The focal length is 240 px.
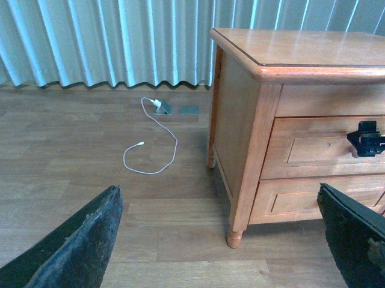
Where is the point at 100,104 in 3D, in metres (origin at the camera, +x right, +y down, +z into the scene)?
(-0.573, -0.270, 1.488)

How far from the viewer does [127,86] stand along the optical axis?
171.5cm

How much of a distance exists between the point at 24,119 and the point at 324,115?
1.456 meters

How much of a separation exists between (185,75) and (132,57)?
0.381 m

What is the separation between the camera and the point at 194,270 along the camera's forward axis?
620 millimetres

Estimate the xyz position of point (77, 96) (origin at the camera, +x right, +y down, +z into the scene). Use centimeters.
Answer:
(-76.8, -34.2, 159.2)

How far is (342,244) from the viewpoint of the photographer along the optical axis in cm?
8.4

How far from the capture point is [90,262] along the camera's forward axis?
0.079 m

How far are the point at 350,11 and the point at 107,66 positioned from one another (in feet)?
5.305

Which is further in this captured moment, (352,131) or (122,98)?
(122,98)

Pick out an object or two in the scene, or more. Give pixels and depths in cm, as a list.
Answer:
- nightstand (240, 120): 51.2 cm
- curtain (109, 42): 150.0 cm

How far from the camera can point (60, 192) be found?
2.789 ft

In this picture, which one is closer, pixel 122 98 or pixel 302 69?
pixel 302 69

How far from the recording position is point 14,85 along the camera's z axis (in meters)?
1.659

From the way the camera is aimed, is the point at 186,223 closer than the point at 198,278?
No

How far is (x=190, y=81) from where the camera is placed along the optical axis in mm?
1729

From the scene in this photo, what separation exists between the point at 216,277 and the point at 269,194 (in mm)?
259

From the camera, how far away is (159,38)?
5.029 feet
